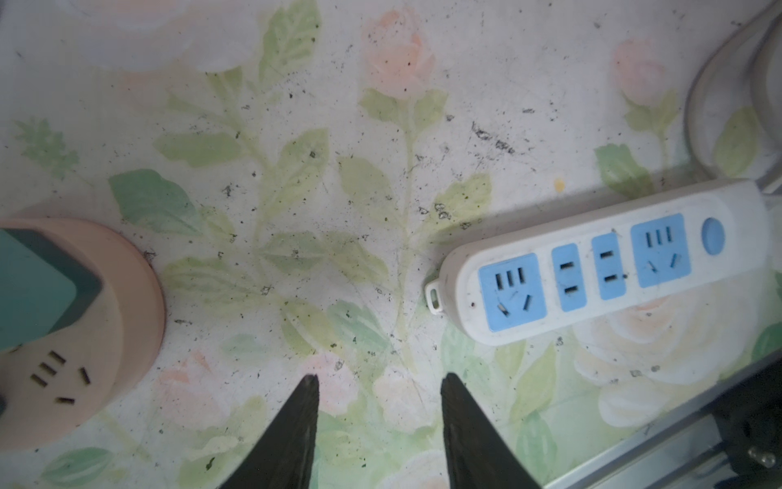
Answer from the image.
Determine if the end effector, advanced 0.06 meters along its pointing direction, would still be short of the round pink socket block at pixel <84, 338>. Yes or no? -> no
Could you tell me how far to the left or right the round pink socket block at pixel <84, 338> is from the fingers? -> left 5.4 inches
